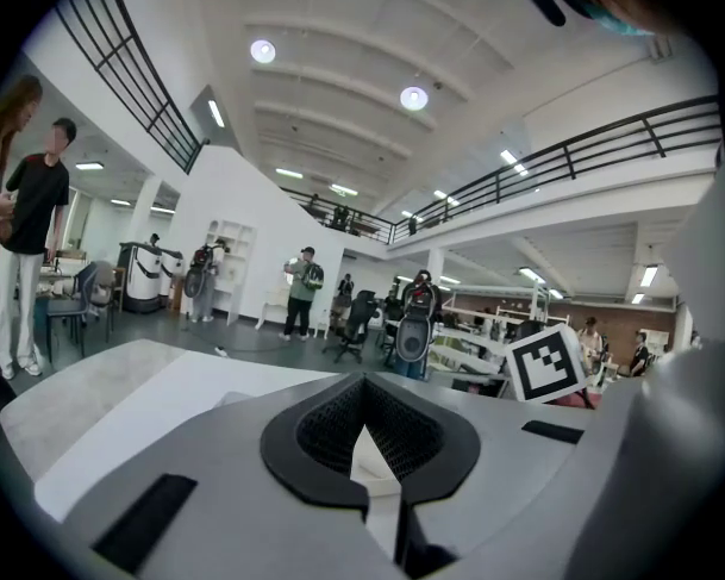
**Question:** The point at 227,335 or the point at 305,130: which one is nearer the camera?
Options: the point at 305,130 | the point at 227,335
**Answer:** the point at 227,335

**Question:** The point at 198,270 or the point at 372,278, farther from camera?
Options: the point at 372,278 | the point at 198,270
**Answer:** the point at 372,278

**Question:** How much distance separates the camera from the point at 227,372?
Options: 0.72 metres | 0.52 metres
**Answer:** 0.52 metres

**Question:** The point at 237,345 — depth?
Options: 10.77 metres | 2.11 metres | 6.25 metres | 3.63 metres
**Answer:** 2.11 metres

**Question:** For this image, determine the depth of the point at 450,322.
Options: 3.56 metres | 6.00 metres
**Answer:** 3.56 metres

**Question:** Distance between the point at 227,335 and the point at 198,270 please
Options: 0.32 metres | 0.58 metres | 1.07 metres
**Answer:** 1.07 metres

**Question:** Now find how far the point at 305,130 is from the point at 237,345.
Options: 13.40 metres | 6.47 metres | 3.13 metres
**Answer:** 6.47 metres

